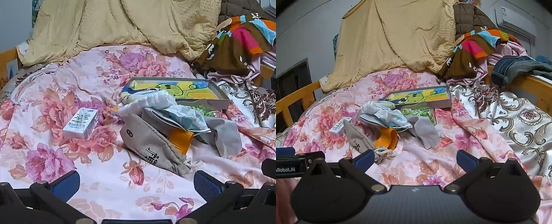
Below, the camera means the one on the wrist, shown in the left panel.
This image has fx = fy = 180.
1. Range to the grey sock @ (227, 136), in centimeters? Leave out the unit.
34
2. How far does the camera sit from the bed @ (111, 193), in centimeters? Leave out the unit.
24
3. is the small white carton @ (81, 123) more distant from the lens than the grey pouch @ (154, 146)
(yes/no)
Yes
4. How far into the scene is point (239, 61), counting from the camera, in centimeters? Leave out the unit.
65
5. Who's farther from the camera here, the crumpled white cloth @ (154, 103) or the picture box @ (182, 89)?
picture box
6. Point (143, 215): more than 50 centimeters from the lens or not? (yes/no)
No
